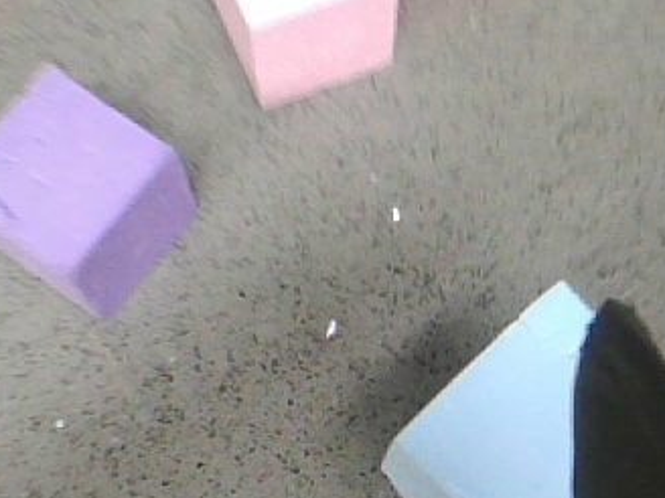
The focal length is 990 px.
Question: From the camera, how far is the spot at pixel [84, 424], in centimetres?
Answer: 37 centimetres

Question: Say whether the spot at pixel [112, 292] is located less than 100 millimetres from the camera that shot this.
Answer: no

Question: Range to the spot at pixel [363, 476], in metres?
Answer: 0.36 metres

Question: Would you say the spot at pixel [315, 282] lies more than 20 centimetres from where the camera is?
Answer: yes

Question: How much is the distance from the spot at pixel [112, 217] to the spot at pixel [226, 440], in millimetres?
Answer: 94 millimetres

